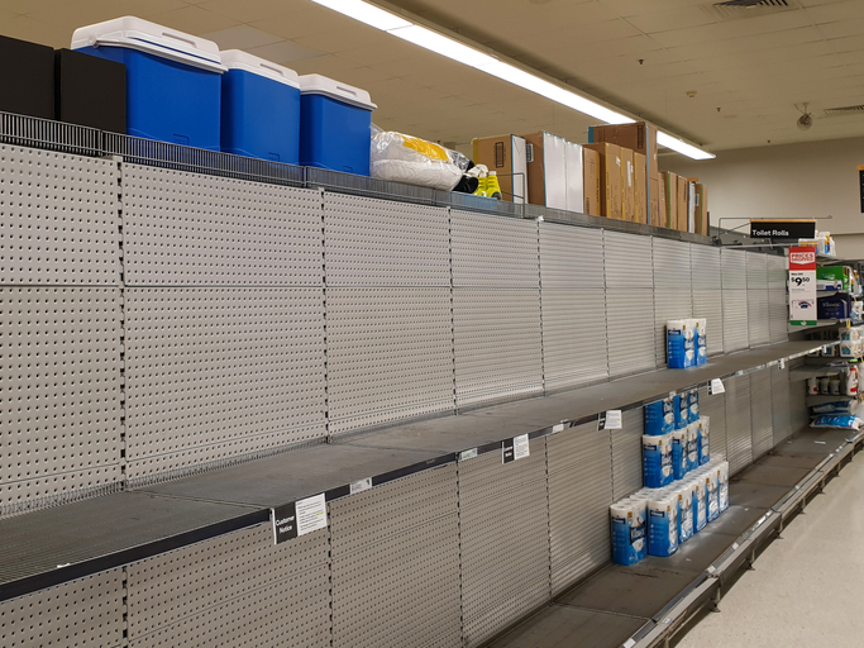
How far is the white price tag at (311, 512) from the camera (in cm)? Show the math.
Opposite edges: (323, 493), (297, 535)
Actual size ≈ 11.8 cm
Size in the image = √((323 - 297)² + (535 - 493)²) = 49 px
Focal length ≈ 860 px
Depth = focal length · actual size / size in the image = 860 · 11.8 / 49 = 207.1 cm
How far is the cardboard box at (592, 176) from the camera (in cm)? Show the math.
Opposite edges: (589, 146), (590, 215)
Actual size ≈ 39.4 cm
Size in the image = √((590 - 589)² + (215 - 146)²) = 69 px
Depth = focal length · actual size / size in the image = 860 · 39.4 / 69 = 491.1 cm
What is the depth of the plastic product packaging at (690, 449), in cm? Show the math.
Opposite edges: (692, 422), (691, 470)
Actual size ≈ 30.6 cm
Size in the image = √((692 - 691)² + (470 - 422)²) = 48 px
Depth = focal length · actual size / size in the image = 860 · 30.6 / 48 = 548.2 cm
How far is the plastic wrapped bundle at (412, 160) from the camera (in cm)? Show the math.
Opposite edges: (370, 151), (464, 170)
Actual size ≈ 36.0 cm
Size in the image = √((464 - 370)² + (170 - 151)²) = 96 px
Depth = focal length · actual size / size in the image = 860 · 36.0 / 96 = 322.5 cm
